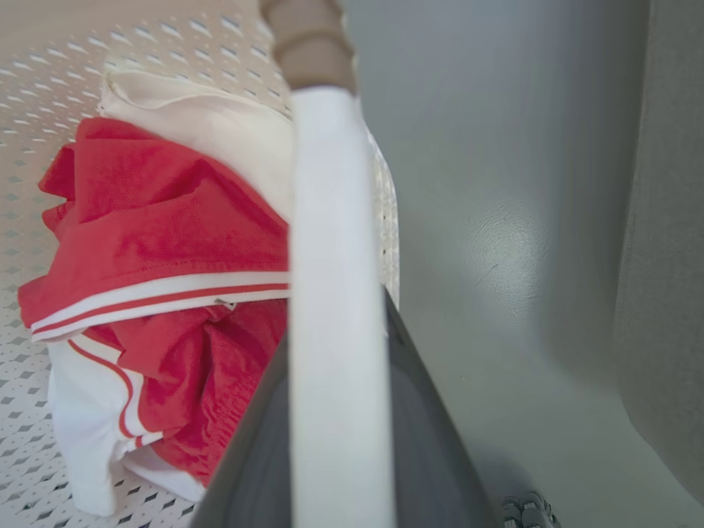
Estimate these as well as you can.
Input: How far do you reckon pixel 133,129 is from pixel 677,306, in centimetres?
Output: around 28.4 centimetres
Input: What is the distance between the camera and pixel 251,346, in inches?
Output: around 6.5 inches
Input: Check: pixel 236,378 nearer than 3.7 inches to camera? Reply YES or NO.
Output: NO
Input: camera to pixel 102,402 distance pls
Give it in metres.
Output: around 0.170 metres
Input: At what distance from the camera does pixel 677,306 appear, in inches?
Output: around 7.2 inches
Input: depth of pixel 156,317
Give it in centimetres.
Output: around 15.1 centimetres
